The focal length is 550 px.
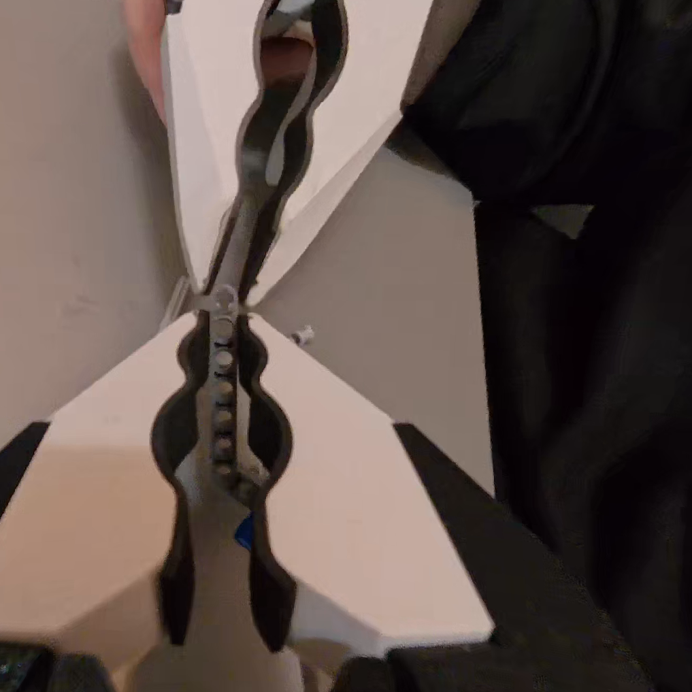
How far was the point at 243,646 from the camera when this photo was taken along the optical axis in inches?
6.13

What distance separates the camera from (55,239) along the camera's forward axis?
0.16 meters

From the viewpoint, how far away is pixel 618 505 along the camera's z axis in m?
0.31

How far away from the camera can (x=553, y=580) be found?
76 millimetres

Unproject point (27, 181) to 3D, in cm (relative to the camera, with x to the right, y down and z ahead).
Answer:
(-10.2, -5.2, 15.9)

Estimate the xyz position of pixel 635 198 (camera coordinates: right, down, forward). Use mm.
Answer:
(163, -86, 383)

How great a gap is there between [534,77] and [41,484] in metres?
0.33

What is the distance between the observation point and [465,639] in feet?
0.22

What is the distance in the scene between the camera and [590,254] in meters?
0.39

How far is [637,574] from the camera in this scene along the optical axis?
0.31 m

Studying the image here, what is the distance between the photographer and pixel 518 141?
1.127ft

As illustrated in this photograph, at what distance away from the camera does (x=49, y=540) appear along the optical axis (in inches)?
2.60

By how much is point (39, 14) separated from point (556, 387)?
1.017 feet

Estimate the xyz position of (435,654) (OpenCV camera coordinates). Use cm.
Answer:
(0.9, 3.6, 6.4)
